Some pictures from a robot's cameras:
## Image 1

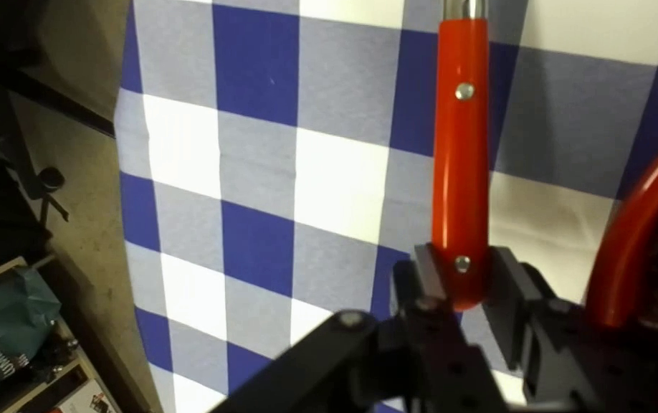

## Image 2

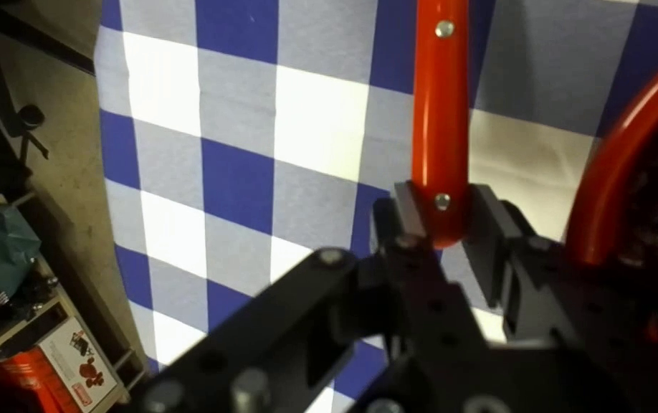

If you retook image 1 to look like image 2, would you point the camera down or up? down
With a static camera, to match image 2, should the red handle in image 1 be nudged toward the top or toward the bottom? toward the top
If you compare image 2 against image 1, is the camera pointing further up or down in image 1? up
